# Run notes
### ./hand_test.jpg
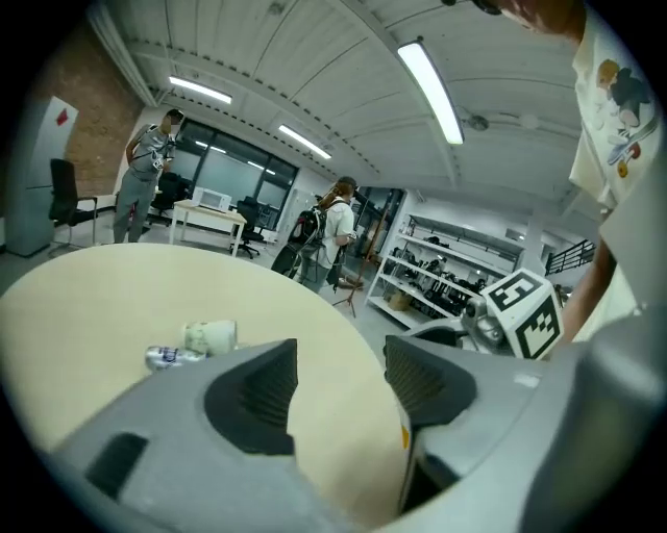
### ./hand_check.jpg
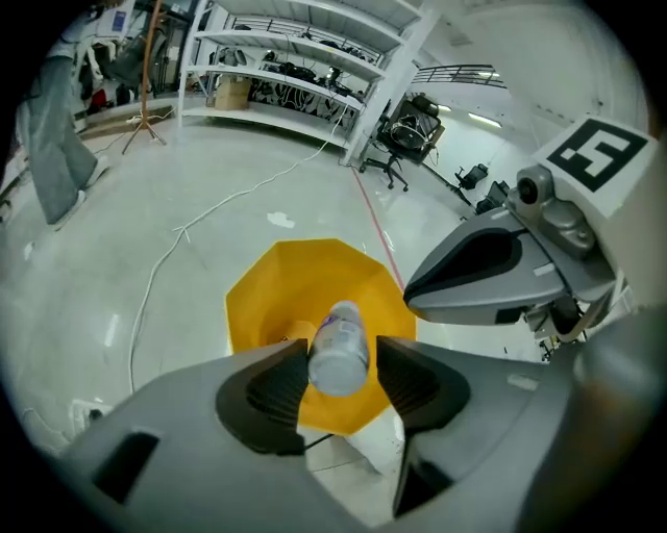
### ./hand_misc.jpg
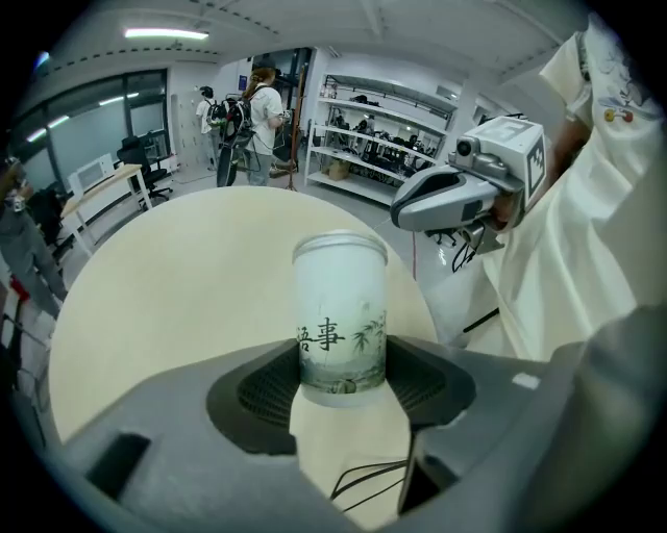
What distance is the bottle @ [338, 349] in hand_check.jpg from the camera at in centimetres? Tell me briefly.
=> Roughly 8 cm.
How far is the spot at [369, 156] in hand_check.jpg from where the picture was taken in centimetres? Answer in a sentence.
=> It's roughly 196 cm from the lens.
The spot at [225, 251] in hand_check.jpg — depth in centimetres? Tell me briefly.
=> About 44 cm.
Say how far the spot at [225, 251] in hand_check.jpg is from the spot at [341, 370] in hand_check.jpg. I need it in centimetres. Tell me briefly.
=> About 52 cm apart.
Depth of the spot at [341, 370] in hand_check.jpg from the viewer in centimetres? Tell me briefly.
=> Approximately 8 cm.
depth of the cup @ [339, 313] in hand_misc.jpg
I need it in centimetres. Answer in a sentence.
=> It's roughly 7 cm from the lens.
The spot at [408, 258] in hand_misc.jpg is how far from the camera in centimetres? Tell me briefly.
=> Depth: 169 cm.
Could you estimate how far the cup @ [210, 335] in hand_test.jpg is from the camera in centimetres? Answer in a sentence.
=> The cup @ [210, 335] in hand_test.jpg sits about 20 cm away.
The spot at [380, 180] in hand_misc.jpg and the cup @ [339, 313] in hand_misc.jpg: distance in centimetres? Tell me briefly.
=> approx 311 cm
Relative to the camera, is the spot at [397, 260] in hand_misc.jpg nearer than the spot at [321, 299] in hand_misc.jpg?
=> No
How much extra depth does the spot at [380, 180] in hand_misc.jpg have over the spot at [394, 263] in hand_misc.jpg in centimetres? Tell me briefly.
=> Roughly 226 cm.
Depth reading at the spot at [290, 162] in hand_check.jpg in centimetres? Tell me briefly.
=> Somewhere near 100 cm.
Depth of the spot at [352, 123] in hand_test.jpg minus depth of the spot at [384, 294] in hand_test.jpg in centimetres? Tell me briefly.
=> -105 cm.
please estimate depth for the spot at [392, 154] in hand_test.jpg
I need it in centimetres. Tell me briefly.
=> Looks like 256 cm.
